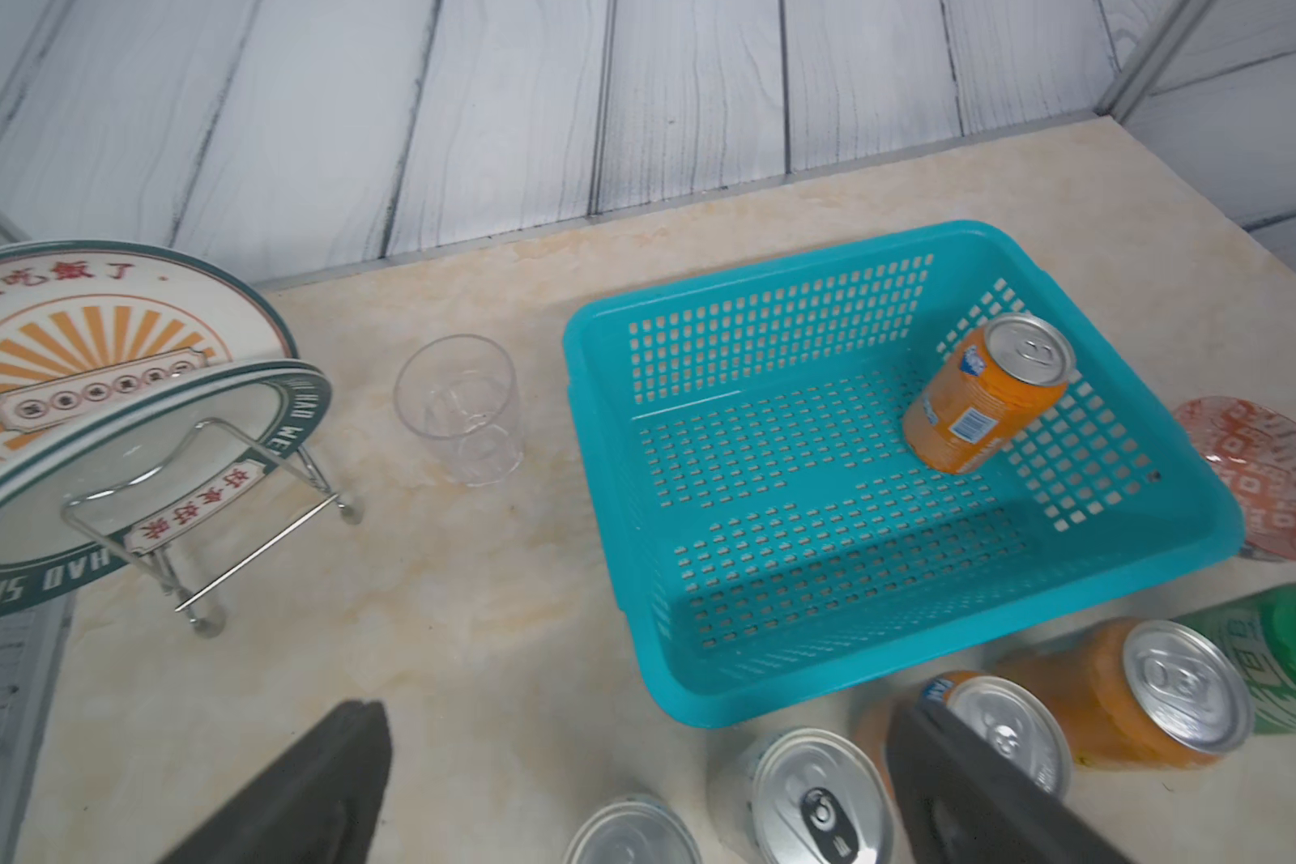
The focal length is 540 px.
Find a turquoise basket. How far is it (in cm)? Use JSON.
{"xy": [810, 565], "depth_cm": 39.0}
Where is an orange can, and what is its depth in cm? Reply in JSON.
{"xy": [999, 380], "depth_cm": 33.7}
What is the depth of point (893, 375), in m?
0.468
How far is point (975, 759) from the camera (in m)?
0.075
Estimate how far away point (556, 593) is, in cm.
38.7
